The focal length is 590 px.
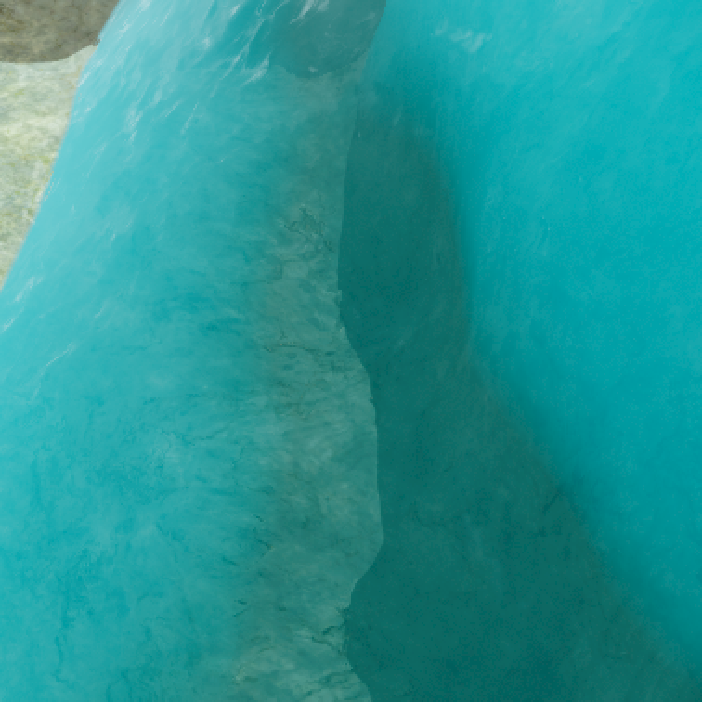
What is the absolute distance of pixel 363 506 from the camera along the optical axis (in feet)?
43.3

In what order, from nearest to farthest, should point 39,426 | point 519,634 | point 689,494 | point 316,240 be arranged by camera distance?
point 689,494, point 519,634, point 39,426, point 316,240

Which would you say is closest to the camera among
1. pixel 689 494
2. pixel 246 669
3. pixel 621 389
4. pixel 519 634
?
pixel 689 494

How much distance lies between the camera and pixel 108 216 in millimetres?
15906

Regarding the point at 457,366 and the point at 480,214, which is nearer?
the point at 480,214

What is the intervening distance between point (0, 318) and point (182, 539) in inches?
305

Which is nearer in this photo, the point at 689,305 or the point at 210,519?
the point at 689,305

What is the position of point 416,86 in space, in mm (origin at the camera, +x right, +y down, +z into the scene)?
(1500, -6309, 15295)

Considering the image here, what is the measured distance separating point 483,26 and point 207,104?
9864 mm

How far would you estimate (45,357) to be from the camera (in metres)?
14.0

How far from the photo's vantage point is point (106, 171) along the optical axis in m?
16.6

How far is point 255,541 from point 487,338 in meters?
6.11

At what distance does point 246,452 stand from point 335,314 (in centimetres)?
553

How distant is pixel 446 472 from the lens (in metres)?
12.7

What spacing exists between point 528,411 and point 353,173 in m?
10.2

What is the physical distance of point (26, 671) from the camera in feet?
34.5

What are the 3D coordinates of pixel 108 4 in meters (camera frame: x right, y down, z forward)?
(-8.15, -11.39, 20.26)

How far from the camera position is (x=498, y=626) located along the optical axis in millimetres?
12333

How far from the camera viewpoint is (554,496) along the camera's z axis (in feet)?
32.9

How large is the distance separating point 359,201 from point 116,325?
7665 mm

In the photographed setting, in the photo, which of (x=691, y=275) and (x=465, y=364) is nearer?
(x=691, y=275)

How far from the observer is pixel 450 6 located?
12908mm

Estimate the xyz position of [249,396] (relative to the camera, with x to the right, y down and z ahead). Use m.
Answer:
(-2.41, 1.11, 13.70)
